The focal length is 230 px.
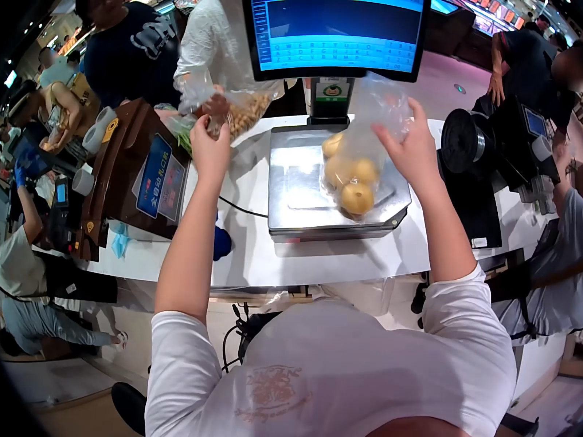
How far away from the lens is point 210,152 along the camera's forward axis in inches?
14.42

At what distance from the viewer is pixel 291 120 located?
2.527ft

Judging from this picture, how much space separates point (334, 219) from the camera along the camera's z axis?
50.1 centimetres

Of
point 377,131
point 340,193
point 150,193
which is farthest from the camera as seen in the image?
point 150,193

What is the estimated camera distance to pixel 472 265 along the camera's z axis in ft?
0.935

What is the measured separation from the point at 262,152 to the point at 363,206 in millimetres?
436

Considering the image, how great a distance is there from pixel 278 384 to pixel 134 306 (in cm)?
130.1

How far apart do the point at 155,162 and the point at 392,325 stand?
5.096 feet

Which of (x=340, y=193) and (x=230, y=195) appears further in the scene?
(x=230, y=195)

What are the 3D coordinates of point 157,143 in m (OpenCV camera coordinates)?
(-0.396, -0.212, 0.544)

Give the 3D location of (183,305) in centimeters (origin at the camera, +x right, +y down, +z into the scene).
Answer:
(-15.9, 12.6, 28.1)

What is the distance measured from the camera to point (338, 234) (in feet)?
1.777

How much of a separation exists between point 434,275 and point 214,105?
608 mm

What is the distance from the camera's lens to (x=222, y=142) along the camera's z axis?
38.0 cm

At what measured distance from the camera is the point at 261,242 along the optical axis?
0.664 m

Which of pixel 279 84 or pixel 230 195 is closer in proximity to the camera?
pixel 230 195

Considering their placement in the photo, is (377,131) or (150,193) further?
(150,193)

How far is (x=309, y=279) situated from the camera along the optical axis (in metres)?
0.634

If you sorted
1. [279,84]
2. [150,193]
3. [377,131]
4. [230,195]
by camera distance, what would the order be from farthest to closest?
1. [279,84]
2. [230,195]
3. [150,193]
4. [377,131]

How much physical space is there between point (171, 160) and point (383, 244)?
0.717 m

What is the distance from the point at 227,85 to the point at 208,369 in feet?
2.986

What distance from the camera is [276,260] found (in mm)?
649

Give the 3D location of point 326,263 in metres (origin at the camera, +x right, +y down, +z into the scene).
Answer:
(0.099, 0.129, 0.633)
